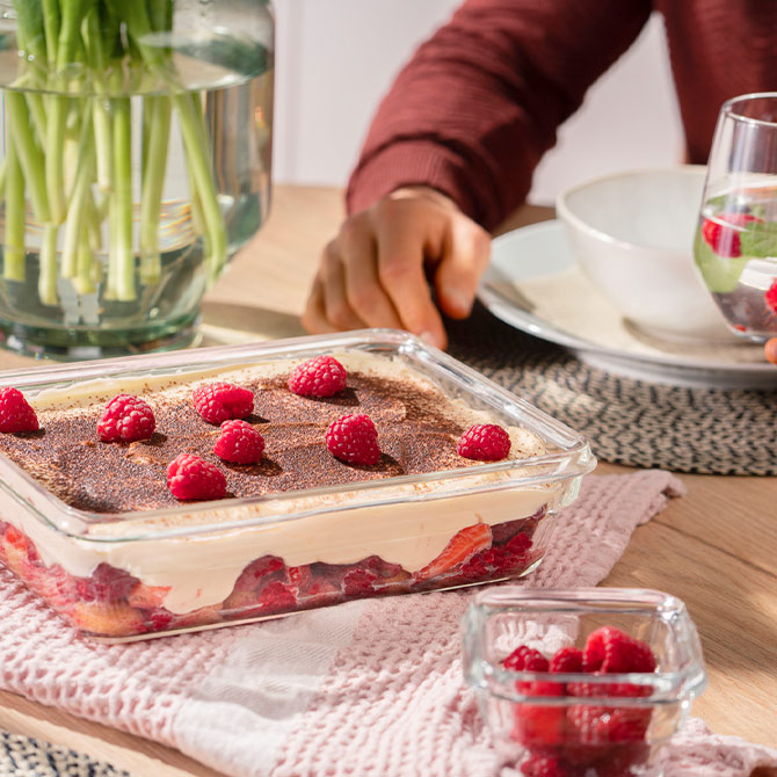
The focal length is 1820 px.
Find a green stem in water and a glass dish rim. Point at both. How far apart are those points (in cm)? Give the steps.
Green stem in water: pixel (123, 202), depth ≈ 95.2 cm
Glass dish rim: pixel (578, 602), depth ≈ 69.4 cm
Difference across the image ≈ 27.6 cm
Depth difference = 95.2 − 69.4 = 25.8 cm
Total distance = √(difference across the image² + depth difference²) = √(27.6² + 25.8²) = 37.8 cm
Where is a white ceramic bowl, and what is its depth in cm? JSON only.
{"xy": [646, 248], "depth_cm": 105.0}
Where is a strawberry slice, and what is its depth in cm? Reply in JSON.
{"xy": [458, 551], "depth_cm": 77.2}
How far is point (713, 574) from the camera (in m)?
0.824
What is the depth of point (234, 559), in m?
0.729
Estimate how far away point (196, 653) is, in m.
0.727
